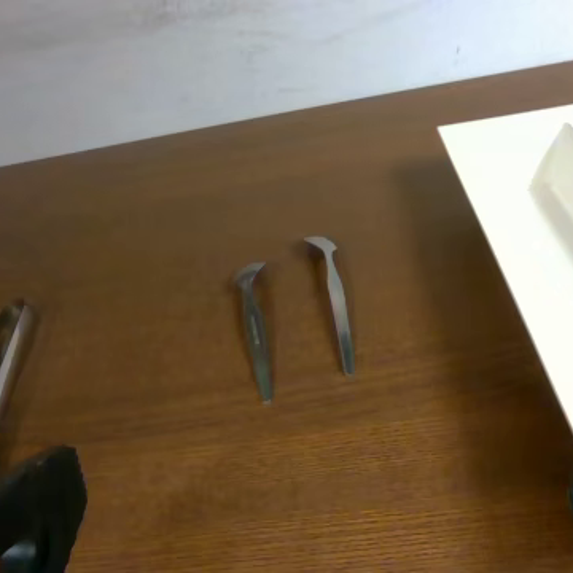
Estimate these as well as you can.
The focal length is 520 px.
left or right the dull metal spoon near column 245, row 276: left
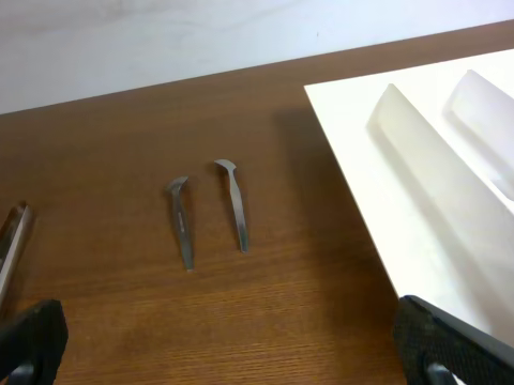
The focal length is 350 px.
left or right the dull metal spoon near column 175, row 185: left
